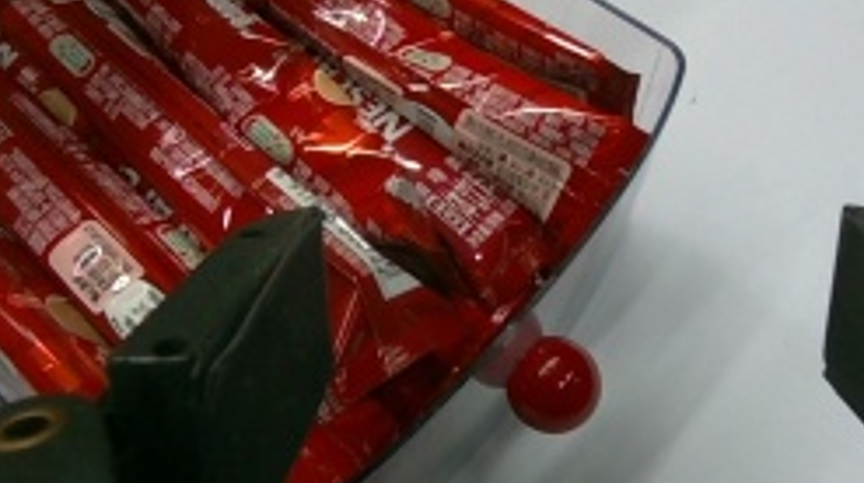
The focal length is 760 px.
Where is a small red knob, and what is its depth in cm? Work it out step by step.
Pixel: (554, 386)
Opposite edges: (536, 424), (577, 343)
Apparent size = √((577 − 536)² + (424 − 343)²) = 91 px
True size ≈ 1.6 cm
Distance from the camera = focal length × true size / apparent size = 760 × 1.6 / 91 = 13.4 cm
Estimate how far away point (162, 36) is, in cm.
16.0
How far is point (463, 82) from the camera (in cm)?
15.2
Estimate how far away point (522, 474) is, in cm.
16.1
